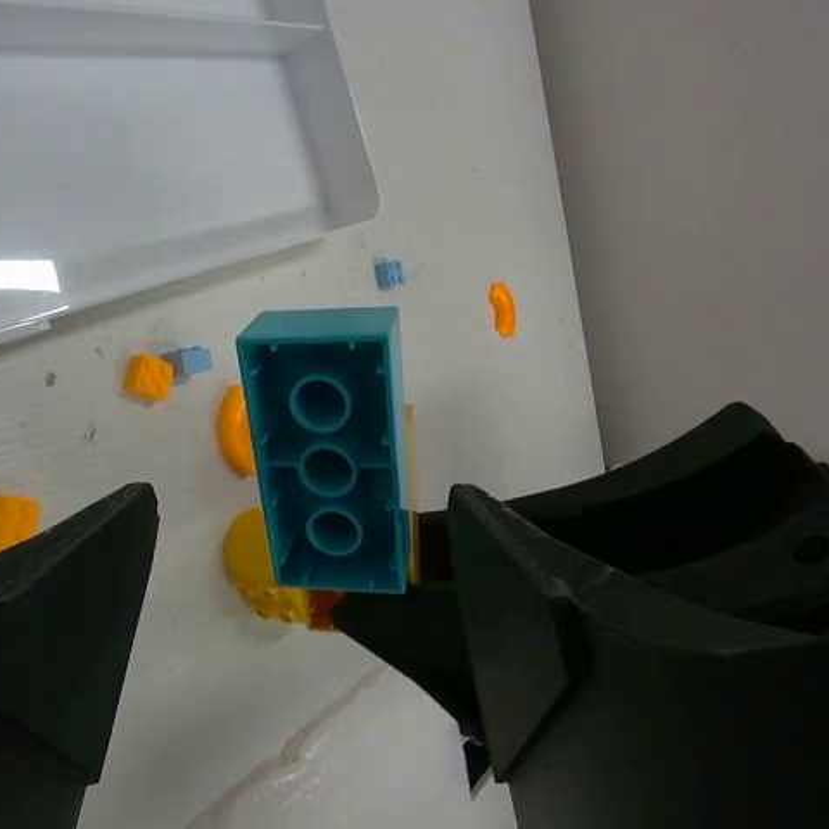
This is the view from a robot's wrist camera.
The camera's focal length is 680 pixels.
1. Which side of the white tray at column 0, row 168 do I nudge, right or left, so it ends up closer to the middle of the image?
Left
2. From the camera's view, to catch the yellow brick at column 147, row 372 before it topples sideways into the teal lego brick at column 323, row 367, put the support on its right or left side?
Right
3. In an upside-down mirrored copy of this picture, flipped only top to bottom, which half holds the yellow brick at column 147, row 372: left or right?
Left
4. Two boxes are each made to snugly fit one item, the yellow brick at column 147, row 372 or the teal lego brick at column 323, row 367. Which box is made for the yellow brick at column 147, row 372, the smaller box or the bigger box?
The smaller box
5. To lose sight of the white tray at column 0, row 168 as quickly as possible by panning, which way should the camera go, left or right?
Right
